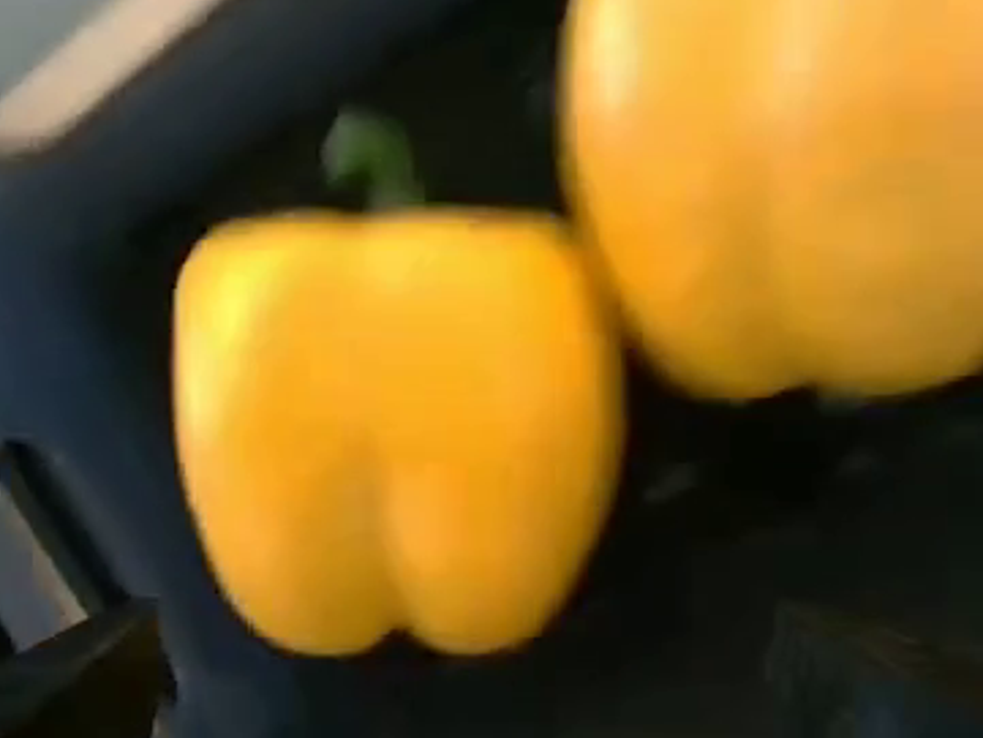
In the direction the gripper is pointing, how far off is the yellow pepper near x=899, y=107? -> 29 mm
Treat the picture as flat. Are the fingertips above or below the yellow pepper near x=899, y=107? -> below
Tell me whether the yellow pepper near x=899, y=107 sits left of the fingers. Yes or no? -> no
